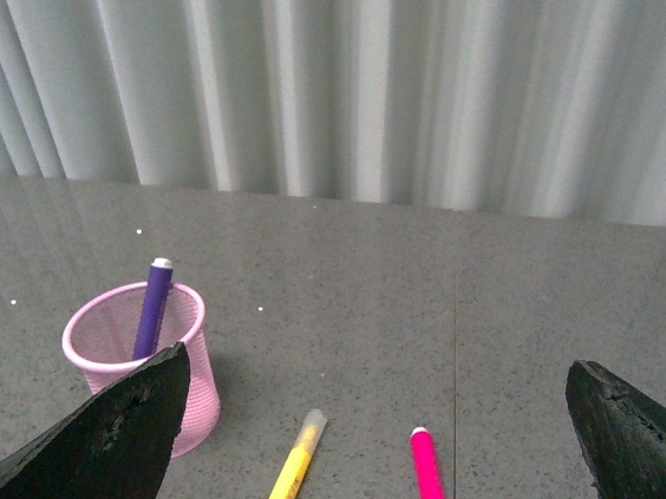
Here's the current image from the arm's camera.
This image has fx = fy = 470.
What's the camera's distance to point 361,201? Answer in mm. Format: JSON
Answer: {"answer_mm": 706}
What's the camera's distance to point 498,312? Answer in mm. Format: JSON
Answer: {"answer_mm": 461}
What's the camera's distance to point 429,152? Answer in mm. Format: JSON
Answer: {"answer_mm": 671}
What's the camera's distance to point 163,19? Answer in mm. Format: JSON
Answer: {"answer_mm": 643}
